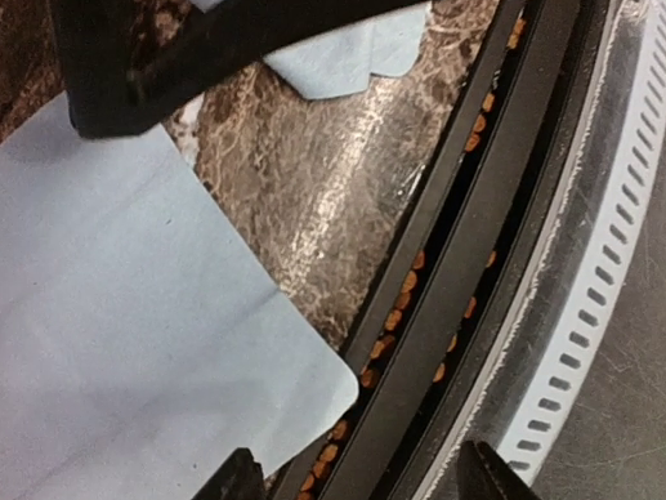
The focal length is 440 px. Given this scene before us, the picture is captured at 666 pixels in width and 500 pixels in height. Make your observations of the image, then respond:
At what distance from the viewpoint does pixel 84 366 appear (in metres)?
0.118

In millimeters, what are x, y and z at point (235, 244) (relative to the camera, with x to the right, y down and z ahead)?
(-29, -2, 129)

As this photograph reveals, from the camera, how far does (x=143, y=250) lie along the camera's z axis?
0.395ft

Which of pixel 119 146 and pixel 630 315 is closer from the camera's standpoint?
pixel 119 146

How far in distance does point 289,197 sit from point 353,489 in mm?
111

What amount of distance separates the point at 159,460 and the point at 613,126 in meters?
0.233

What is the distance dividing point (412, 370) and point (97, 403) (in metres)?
0.108

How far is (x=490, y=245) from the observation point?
0.524 feet

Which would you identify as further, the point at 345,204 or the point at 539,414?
the point at 539,414

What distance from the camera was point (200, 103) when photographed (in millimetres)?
121

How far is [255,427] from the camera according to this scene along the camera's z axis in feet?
0.453

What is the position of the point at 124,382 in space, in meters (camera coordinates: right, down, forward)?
(-0.064, 0.041, 0.122)

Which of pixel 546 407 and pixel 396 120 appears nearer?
pixel 396 120

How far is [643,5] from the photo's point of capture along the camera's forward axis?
0.177 meters

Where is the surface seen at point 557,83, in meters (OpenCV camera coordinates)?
(0.097, -0.072, 0.165)

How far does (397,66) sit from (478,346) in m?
0.108

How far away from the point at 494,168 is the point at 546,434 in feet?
0.421

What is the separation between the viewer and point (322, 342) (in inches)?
5.59

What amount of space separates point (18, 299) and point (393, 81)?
0.138 m

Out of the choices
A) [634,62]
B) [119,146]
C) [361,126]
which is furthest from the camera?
[634,62]

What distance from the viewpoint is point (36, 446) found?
114mm

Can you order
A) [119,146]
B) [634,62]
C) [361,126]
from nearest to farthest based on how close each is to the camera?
[119,146], [361,126], [634,62]

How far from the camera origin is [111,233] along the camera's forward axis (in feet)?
0.383
